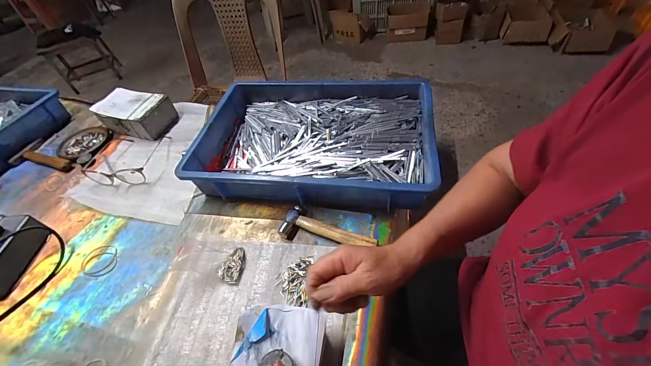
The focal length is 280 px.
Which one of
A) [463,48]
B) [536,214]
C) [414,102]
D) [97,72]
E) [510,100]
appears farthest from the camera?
[97,72]

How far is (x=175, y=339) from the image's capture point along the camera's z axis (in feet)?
1.22

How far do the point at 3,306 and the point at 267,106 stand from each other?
547 millimetres

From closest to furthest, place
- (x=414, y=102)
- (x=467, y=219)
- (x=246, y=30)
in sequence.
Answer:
(x=467, y=219)
(x=414, y=102)
(x=246, y=30)

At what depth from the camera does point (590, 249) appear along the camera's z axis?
0.19 m

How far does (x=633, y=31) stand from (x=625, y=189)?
1741mm

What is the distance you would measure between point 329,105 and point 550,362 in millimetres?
518

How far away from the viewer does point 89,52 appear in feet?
5.57

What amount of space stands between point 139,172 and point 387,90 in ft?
1.67

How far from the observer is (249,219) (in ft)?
1.61

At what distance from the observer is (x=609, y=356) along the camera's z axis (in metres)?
0.17

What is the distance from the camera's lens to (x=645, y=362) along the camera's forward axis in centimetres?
15.7

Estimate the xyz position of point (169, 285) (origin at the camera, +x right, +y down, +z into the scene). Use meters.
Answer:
(-0.236, 0.154, 0.427)

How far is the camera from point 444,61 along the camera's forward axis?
1525mm

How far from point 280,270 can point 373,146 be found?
261 millimetres

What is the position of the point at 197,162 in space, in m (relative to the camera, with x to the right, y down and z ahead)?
(-0.230, -0.037, 0.509)

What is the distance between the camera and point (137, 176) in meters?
0.56

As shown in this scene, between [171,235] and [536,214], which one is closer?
[536,214]

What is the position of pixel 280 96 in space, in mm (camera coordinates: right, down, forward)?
(-103, -198, 650)

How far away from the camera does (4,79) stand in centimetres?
183.5

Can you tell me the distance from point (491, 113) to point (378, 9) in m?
0.85

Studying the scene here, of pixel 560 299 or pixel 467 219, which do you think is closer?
pixel 560 299
